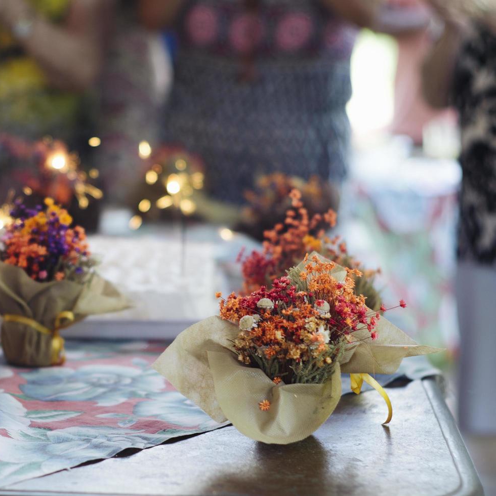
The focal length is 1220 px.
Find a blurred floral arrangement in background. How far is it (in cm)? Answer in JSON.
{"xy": [42, 283], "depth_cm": 120.2}
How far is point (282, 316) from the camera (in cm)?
101.3
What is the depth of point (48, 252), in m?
1.205
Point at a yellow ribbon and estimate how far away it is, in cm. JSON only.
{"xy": [53, 332], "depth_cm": 122.2}
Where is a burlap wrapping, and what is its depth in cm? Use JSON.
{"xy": [250, 386], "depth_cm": 99.8}
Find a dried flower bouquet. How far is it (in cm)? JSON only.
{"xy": [285, 353], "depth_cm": 100.2}
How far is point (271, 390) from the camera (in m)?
0.999
